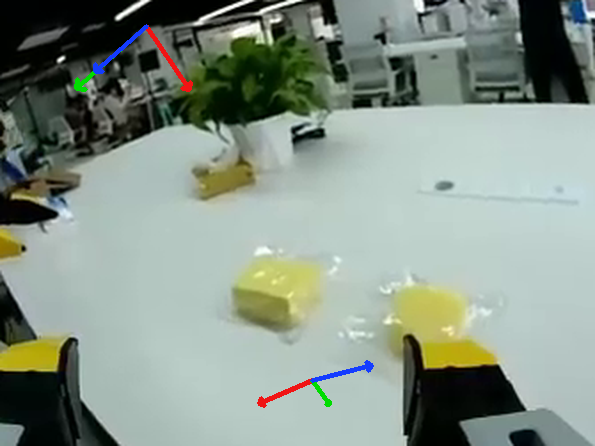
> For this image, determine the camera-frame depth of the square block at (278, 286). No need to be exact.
The square block at (278, 286) sits about 424mm away.
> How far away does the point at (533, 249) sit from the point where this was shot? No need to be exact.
It's 419mm away.
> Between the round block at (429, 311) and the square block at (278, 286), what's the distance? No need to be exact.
roughly 172mm
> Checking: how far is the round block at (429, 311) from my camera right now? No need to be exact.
Estimated at 337mm.
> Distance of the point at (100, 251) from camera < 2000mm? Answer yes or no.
yes
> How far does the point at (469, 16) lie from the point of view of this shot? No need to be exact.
4622mm.
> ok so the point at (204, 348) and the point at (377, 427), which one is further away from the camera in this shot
The point at (204, 348) is further.
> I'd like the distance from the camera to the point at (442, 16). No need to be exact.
The camera is 4827mm from the point at (442, 16).
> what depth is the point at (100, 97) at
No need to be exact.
It's 5242mm away.
